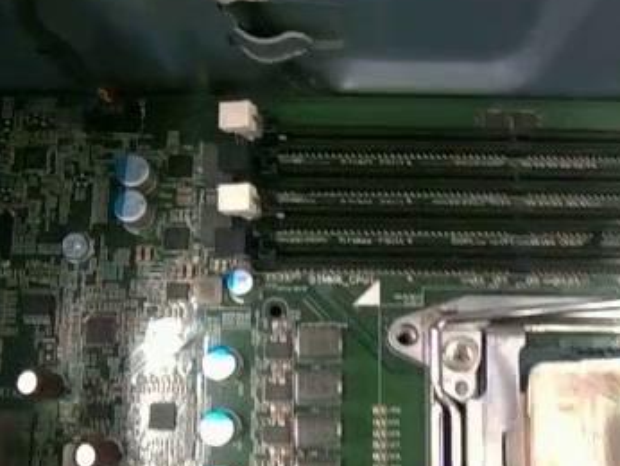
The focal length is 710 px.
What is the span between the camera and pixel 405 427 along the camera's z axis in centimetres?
16.7

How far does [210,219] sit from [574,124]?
3.80 inches

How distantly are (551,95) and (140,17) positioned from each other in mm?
104

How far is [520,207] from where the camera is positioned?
0.582 ft

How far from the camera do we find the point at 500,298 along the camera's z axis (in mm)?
173

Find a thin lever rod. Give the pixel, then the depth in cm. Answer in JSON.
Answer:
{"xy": [613, 302], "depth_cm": 17.0}

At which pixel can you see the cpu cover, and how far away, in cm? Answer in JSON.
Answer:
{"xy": [491, 450], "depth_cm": 16.0}

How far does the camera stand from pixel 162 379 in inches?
6.80

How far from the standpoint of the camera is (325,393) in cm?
16.4

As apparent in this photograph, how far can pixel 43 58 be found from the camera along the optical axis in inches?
6.17

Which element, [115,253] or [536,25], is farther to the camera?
[115,253]

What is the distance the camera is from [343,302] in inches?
6.90

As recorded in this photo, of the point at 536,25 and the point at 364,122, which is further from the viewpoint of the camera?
the point at 364,122

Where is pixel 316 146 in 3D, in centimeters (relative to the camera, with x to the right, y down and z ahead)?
(0.2, -2.2, 18.2)

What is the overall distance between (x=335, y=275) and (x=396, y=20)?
0.200 ft

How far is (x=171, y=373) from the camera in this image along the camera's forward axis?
173mm

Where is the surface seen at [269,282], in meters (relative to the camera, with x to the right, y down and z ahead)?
(-0.010, 0.012, 0.177)

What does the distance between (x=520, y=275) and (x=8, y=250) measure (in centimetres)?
12.8
